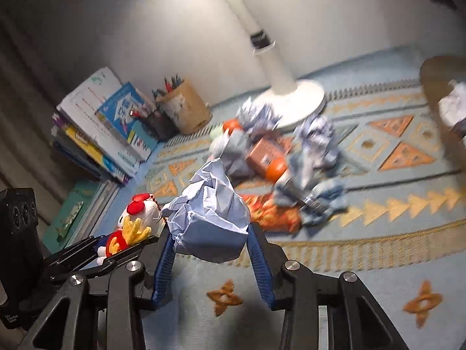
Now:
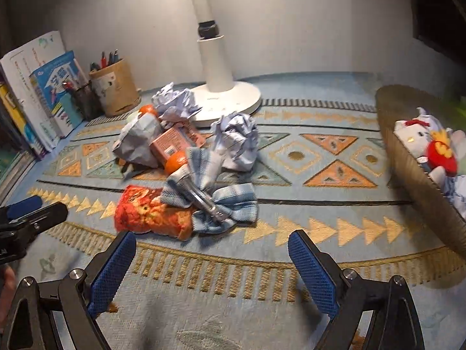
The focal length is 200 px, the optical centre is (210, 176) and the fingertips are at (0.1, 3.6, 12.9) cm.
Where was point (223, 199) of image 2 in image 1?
[320, 194]
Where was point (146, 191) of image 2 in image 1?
[255, 198]
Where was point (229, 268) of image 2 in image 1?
[333, 249]
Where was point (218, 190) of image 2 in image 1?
[315, 187]
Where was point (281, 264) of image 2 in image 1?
[371, 239]
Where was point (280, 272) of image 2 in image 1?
[371, 246]
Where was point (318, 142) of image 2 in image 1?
[383, 128]
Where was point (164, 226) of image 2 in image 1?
[277, 224]
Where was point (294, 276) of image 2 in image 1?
[381, 248]
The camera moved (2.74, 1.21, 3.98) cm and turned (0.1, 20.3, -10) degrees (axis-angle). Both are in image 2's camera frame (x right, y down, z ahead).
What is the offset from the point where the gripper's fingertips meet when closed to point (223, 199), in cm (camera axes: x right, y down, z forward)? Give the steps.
In image 1: (320, 194)
Lens distortion: too large to triangulate
Depth by eye ≈ 16.6 cm
Right of the camera = (x - centre x) × depth / focal length = (223 - 210) × 16.6 / 200 = 1.1 cm
Down from the camera = (y - centre y) × depth / focal length = (199 - 176) × 16.6 / 200 = 1.9 cm
From the fingertips = (right, down, depth) - fingertips = (1.1, 1.9, 16.6) - (0.1, 3.6, 12.9) = (1.0, -1.7, 3.7) cm
Between the fingers? no
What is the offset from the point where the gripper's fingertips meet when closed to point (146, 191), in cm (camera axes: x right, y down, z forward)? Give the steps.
In image 1: (255, 198)
Lens distortion: too large to triangulate
Depth by eye ≈ 18.3 cm
Right of the camera ≈ -6.1 cm
Down from the camera ≈ 1.4 cm
From the fingertips = (right, down, depth) - fingertips = (-6.1, 1.4, 18.3) - (0.1, 3.6, 12.9) = (-6.2, -2.2, 5.4) cm
Between the fingers? no
